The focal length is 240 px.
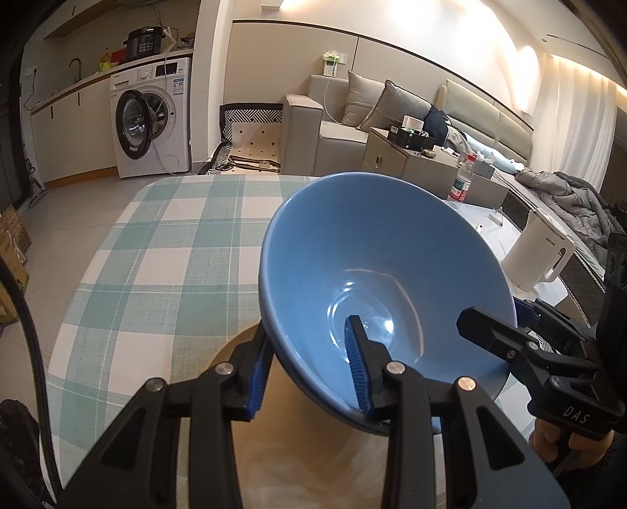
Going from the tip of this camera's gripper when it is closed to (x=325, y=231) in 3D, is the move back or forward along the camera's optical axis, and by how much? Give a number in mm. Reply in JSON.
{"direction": "forward", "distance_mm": 38}

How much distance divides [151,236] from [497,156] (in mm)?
2661

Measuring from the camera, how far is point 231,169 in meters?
1.557

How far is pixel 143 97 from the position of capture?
2.805 feet

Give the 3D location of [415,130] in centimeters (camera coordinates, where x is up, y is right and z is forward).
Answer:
(56.5, 45.6, 86.9)

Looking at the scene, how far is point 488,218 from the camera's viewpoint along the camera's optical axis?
84.3 centimetres

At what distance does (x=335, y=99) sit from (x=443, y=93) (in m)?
1.098

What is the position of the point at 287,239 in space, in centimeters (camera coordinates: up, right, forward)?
(1.2, -1.3, 13.4)

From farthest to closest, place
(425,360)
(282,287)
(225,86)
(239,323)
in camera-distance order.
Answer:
1. (225,86)
2. (239,323)
3. (425,360)
4. (282,287)

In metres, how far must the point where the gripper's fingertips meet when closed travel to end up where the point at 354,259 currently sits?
0.078

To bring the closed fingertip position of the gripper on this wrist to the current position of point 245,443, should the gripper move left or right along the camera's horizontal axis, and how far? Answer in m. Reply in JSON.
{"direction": "left", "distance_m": 0.054}

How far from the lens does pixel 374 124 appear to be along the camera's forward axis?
146.3cm

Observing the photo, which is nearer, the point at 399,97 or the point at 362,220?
the point at 362,220

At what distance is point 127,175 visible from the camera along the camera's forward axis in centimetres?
131.0

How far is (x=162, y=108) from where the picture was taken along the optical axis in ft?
3.550

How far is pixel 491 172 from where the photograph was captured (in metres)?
0.869

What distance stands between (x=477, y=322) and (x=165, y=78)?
174.3 cm

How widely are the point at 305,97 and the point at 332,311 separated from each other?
183.3 centimetres

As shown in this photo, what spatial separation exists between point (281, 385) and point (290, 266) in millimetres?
120

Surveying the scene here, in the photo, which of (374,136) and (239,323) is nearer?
(239,323)

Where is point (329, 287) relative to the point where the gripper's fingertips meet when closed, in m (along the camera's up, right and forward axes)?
(0.015, 0.014, 0.046)

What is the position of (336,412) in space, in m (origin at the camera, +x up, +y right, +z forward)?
(-0.056, 0.009, 0.075)

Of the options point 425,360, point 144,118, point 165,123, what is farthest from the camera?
point 165,123

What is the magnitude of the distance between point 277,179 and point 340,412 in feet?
1.684

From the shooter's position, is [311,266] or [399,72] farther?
[399,72]

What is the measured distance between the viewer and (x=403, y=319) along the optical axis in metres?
0.182

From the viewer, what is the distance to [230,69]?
55.20 inches
